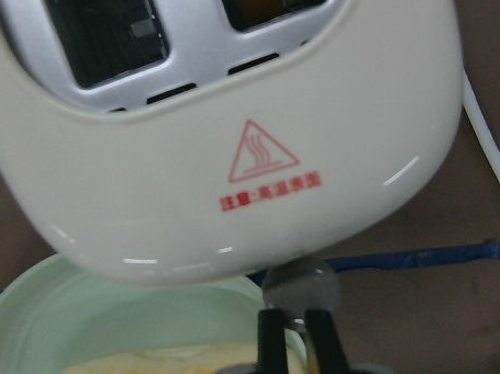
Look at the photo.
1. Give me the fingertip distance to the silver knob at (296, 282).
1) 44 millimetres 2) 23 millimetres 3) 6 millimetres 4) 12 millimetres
2
